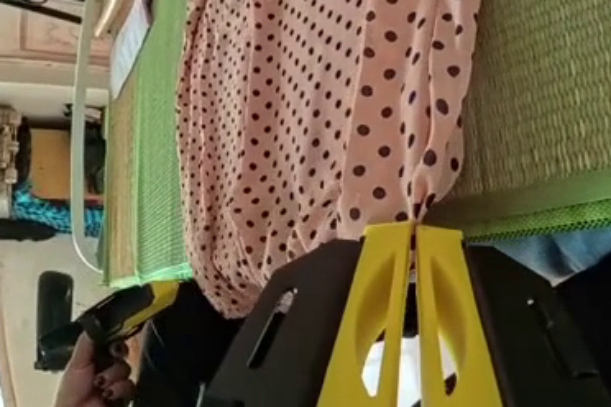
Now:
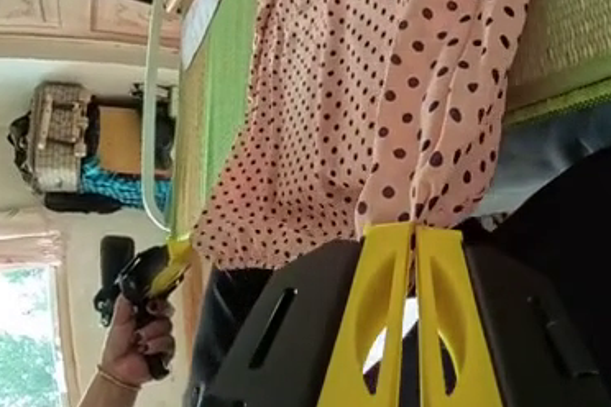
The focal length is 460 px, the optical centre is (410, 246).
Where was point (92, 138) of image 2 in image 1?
[23, 163]
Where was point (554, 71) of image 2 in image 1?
[536, 178]
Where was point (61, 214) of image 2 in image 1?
out of view
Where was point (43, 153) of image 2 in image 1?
out of view
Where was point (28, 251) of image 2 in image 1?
out of view
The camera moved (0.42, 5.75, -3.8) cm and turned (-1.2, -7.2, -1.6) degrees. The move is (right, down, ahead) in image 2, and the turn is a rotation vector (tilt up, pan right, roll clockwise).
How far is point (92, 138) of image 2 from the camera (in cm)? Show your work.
Match in image 1: (23, 163)
Lens distortion: too large to triangulate
Depth by eye: about 186.9 cm
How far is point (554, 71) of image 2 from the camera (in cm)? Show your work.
Match in image 1: (536, 178)
Lens distortion: too large to triangulate
Depth by eye: about 21.6 cm
